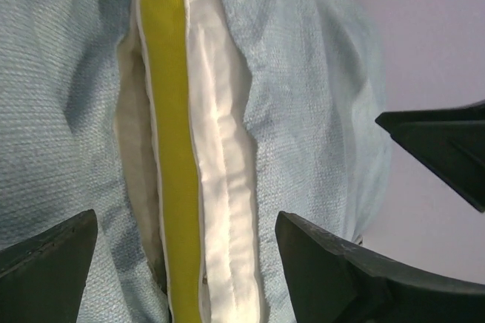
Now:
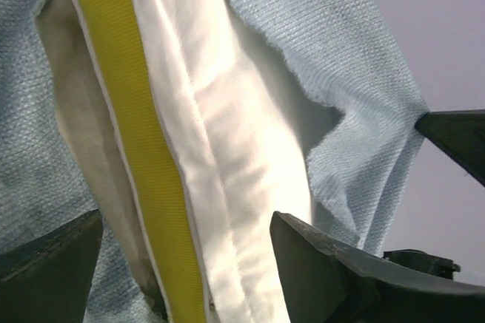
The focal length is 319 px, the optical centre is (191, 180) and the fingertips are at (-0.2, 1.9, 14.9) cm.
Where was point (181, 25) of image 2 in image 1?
[216, 71]
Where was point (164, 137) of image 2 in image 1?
[191, 147]
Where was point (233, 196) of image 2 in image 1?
[234, 197]
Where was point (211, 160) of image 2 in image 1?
[222, 167]
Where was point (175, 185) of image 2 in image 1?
[192, 183]
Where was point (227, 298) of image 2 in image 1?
[217, 274]
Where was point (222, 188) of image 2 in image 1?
[226, 189]
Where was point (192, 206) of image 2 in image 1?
[203, 201]
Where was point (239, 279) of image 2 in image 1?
[229, 262]
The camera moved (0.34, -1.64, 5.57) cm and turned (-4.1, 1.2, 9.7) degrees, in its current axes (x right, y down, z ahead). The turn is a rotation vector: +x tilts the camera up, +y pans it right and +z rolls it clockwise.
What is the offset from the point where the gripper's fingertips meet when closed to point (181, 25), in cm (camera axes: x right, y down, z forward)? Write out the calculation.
In image 1: (216, 71)
Lens distortion: small
Without the rotation = (216, 71) rotated by (4.1, -1.2, -9.7) degrees = (189, 43)
Parallax in y = 43 − 25 = 18 px
Pixels from centre = 43 − 180 = -137 px
Depth = (focal length × move down − pixels from centre × move ahead) / parallax = (319 × (-1.64) − (-137) × 5.57) / 18 = (-523.16 − (-763.09)) / 18 = 239.93 / 18 = 13.3 cm
Right of the camera = (x − centre x) × depth / focal length = (181 − 191) × 13.3 / 319 = -0.4 cm
Down from the camera = (y − centre y) × depth / focal length = (25 − 180) × 13.3 / 319 = -6.5 cm
Offset = (right, down, depth) − fingertips = (-0.4, -6.5, 13.3) − (-0.2, 1.9, 14.9) = (-0.2, -8.4, -1.6) cm
Would closing now pinch that exact spot? no
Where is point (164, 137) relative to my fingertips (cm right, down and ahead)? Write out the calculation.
In image 1: (191, 147)
Lens distortion: small
Without the rotation = (191, 147) rotated by (4.1, -1.2, -9.7) degrees = (177, 125)
Parallax in x = 177 − 164 = 13 px
Pixels from centre = 177 − 191 = -14 px
Depth = (focal length × move right − pixels from centre × move ahead) / parallax = (319 × 0.34 − (-14) × 5.57) / 13 = (108.46 − (-77.98)) / 13 = 186.44 / 13 = 14.3 cm
Right of the camera = (x − centre x) × depth / focal length = (164 − 191) × 14.3 / 319 = -1.2 cm
Down from the camera = (y − centre y) × depth / focal length = (137 − 180) × 14.3 / 319 = -1.9 cm
Offset = (right, down, depth) − fingertips = (-1.2, -1.9, 14.3) − (-0.2, 1.9, 14.9) = (-1.0, -3.8, -0.6) cm
Would closing now pinch that exact spot? no
